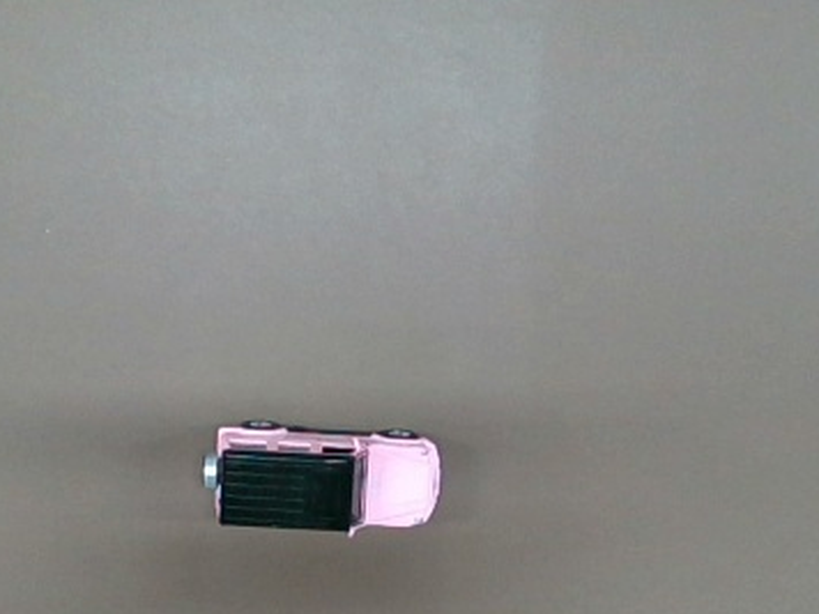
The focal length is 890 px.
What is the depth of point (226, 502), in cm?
47.1
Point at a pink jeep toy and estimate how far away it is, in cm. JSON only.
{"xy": [274, 477], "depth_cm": 46.7}
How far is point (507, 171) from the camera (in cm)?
49.3
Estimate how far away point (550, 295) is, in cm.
50.4
